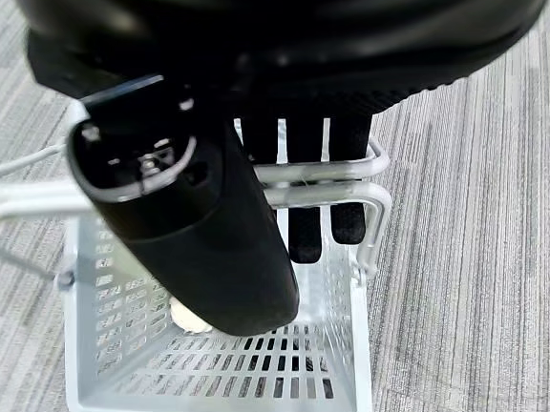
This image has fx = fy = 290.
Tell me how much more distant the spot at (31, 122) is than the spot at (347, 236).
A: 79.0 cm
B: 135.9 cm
A
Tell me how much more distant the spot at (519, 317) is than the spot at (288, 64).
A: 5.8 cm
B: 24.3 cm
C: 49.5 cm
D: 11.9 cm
C
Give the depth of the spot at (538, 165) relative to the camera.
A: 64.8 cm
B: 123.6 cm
A
